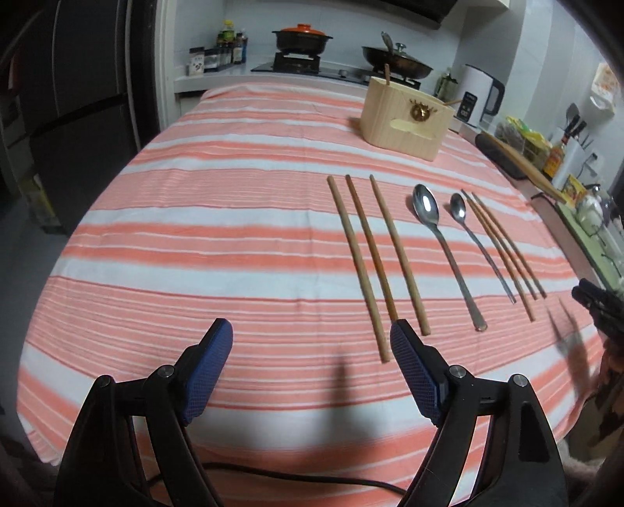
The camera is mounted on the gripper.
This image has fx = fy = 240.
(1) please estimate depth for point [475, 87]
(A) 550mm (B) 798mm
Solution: A
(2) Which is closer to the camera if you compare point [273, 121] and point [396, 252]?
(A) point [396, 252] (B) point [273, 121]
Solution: A
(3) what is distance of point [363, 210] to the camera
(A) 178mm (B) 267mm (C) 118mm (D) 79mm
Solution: B
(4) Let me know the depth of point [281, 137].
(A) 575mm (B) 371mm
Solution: B
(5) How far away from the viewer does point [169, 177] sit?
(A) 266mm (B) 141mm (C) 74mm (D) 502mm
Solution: A
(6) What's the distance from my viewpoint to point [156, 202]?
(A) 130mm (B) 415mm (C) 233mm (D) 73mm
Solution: C
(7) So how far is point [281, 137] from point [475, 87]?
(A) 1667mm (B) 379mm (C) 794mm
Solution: C
